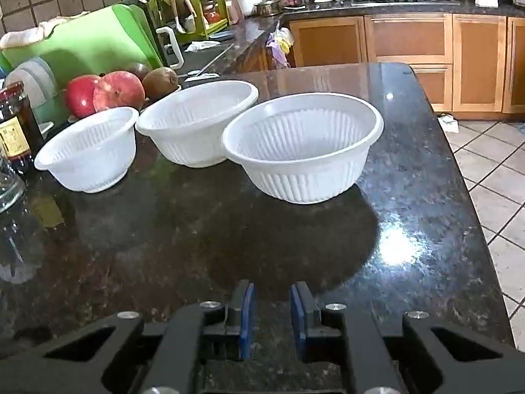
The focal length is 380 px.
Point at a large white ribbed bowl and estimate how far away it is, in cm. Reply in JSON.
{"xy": [285, 130], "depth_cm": 34.0}
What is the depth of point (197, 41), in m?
1.797
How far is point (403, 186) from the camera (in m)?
0.297
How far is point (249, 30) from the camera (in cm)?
190.1
